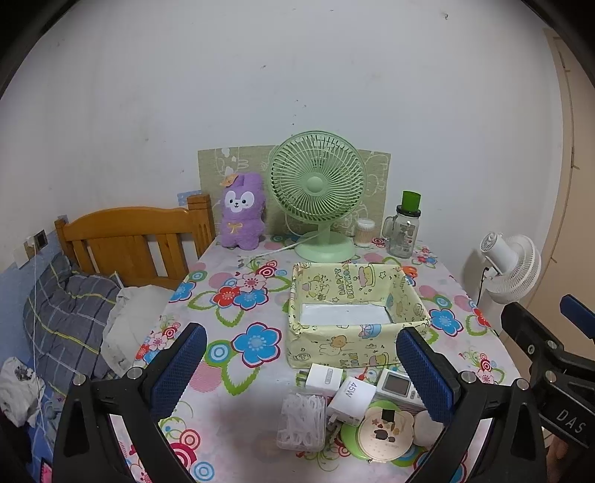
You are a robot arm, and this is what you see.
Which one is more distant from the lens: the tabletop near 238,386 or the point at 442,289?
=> Looks like the point at 442,289.
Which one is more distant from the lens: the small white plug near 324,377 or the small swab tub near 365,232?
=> Looks like the small swab tub.
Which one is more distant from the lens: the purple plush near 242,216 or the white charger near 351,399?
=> Looks like the purple plush.
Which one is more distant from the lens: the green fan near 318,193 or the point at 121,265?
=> Looks like the point at 121,265.
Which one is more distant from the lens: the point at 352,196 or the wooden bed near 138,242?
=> Looks like the wooden bed near 138,242.
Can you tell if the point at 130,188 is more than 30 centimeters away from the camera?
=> yes
